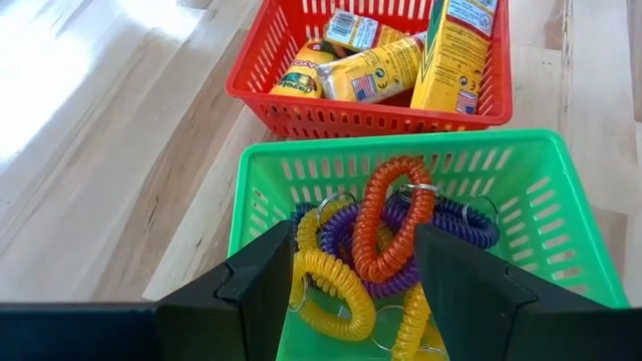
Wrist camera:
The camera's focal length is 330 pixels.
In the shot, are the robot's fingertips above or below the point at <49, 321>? Above.
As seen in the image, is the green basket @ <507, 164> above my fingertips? Yes.
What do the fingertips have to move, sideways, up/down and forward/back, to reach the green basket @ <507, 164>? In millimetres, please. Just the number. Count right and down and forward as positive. [85, -7, 64]
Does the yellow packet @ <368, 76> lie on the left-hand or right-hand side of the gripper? right
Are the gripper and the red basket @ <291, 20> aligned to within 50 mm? No.
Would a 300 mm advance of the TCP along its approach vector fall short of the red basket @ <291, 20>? No.
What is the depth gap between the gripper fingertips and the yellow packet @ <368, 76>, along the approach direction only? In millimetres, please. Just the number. 103
